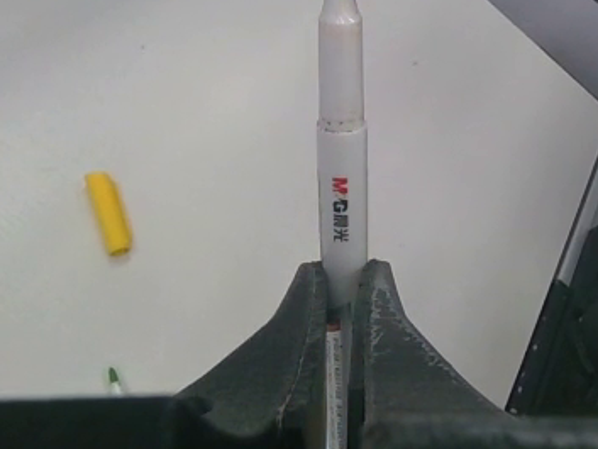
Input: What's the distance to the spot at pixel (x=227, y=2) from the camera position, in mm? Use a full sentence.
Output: The spot at pixel (x=227, y=2) is at a depth of 430 millimeters.
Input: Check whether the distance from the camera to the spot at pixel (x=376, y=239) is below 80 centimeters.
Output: Yes.
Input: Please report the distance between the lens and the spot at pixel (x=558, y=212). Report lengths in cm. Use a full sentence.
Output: The spot at pixel (x=558, y=212) sits 48.3 centimeters from the camera.
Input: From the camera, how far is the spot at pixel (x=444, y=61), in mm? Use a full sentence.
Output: The spot at pixel (x=444, y=61) sits 502 millimeters from the camera.
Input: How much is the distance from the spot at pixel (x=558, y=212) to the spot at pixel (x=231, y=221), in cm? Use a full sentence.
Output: The 3D distance between the spot at pixel (x=558, y=212) and the spot at pixel (x=231, y=221) comes to 26.1 centimeters.
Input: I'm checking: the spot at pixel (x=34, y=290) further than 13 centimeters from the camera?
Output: Yes.
